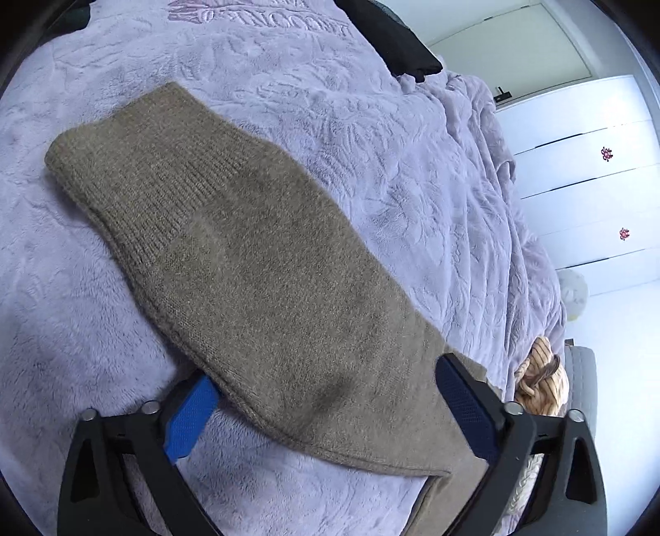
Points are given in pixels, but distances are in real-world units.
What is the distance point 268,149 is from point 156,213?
53mm

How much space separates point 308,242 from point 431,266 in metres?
0.11

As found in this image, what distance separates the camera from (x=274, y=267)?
0.308 feet

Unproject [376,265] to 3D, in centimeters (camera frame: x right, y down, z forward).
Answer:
(2.3, -0.7, 12.8)

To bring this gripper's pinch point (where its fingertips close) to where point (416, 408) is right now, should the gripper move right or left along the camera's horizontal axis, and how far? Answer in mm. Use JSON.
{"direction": "right", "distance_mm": 54}

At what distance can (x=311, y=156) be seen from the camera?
0.391 ft

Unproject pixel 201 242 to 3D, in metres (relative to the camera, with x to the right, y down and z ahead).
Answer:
(-0.043, -0.012, 0.076)

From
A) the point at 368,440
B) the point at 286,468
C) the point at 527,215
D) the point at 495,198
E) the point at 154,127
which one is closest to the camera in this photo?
the point at 154,127

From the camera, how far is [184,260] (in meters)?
0.07

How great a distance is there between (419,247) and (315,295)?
0.328 ft

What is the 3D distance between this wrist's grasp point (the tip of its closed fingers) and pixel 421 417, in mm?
82

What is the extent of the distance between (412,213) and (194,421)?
17.4 centimetres

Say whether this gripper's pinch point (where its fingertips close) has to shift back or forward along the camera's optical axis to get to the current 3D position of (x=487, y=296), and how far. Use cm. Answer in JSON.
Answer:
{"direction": "forward", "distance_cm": 15.8}

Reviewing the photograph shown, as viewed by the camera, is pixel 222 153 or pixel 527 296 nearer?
pixel 222 153

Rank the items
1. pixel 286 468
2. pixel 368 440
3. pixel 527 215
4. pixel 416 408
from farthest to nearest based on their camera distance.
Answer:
pixel 527 215 > pixel 416 408 > pixel 368 440 > pixel 286 468

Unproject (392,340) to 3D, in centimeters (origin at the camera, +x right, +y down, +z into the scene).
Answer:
(3.3, 3.3, 13.1)

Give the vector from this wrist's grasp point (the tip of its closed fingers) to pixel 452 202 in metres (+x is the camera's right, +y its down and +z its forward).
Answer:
(0.128, -0.117, 0.107)

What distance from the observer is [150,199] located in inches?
2.53

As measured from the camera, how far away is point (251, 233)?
0.09 metres

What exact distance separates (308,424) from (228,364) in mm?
43

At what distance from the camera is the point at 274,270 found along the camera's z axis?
0.308ft

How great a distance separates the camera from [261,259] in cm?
9.1

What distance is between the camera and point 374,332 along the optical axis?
123mm

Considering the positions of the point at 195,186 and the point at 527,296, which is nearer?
the point at 195,186

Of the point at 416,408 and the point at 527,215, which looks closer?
the point at 416,408

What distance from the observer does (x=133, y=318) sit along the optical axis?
0.197 ft
